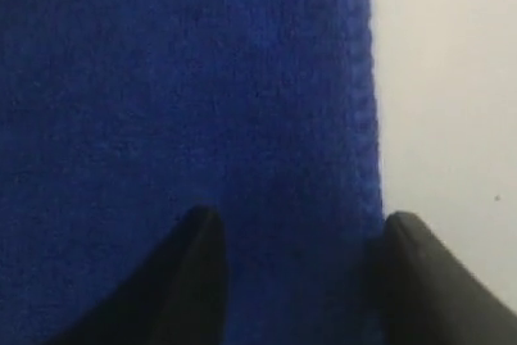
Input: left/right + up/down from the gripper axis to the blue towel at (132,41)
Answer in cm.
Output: left 3.2 cm, then up 3.8 cm
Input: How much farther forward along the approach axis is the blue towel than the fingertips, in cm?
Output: 1.6 cm
